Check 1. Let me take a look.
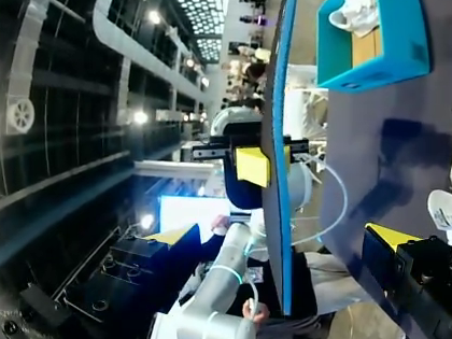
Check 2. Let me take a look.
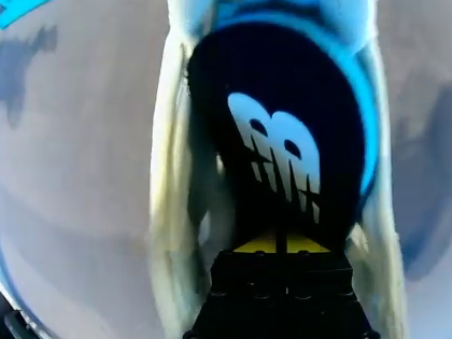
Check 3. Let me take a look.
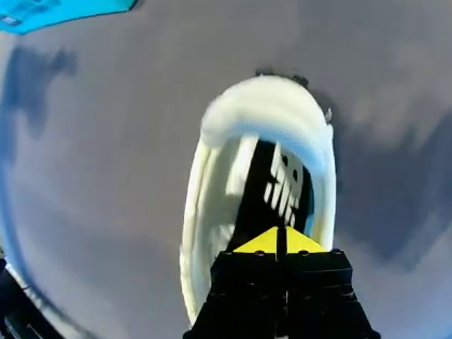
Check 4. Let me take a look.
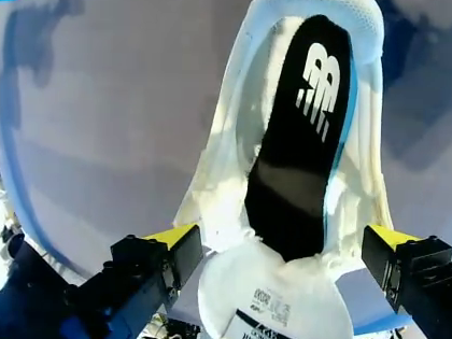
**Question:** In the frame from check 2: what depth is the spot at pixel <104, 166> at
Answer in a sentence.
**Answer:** The spot at pixel <104, 166> lies at roughly 0.17 meters from the camera.

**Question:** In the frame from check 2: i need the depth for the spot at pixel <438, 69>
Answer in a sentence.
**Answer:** The camera is separated from the spot at pixel <438, 69> by 0.11 meters.

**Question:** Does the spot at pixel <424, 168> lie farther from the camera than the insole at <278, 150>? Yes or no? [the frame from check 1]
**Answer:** Yes.

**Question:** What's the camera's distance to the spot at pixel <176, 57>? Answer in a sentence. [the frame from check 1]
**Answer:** From where the picture was taken, the spot at pixel <176, 57> is about 7.64 meters away.

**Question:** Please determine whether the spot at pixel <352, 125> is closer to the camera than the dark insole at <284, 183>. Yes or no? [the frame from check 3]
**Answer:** No.

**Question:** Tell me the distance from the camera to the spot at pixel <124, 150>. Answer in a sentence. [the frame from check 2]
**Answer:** The distance from the camera to the spot at pixel <124, 150> comes out to 0.16 meters.

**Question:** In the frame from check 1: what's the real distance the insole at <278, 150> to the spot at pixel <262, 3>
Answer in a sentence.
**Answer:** A straight line from the insole at <278, 150> to the spot at pixel <262, 3> would be 8.08 meters long.

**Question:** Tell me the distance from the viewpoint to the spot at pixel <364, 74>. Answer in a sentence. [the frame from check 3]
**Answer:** The spot at pixel <364, 74> lies at roughly 0.15 meters from the camera.

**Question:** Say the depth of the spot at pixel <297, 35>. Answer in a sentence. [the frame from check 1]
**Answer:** From the lens, the spot at pixel <297, 35> is about 3.76 meters away.

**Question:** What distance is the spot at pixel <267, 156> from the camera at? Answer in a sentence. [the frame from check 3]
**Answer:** The depth of the spot at pixel <267, 156> is 0.15 meters.

